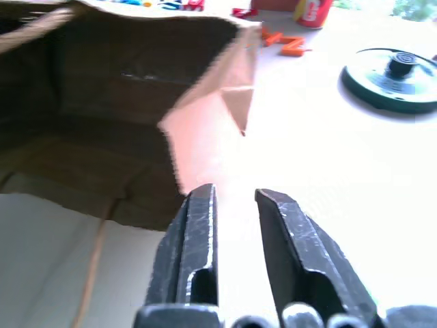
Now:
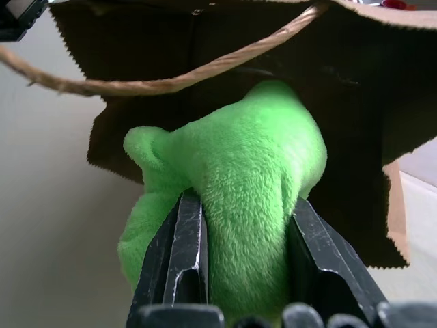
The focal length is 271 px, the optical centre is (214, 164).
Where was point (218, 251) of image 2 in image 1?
moved
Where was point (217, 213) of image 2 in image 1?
moved
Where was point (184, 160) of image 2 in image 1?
out of view
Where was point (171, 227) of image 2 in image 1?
on the gripper
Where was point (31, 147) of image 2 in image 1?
out of view
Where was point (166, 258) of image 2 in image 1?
on the gripper
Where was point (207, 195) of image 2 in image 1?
moved
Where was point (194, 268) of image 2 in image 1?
on the gripper
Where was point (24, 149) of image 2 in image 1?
out of view
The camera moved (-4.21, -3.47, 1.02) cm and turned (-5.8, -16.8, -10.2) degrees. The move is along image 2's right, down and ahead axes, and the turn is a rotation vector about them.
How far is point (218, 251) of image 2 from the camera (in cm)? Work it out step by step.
Match in image 1: it moved, so can't triangulate
Estimated depth ≈ 6.8 cm
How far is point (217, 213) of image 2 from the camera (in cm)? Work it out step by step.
Match in image 1: it moved, so can't triangulate
Estimated depth ≈ 7.1 cm
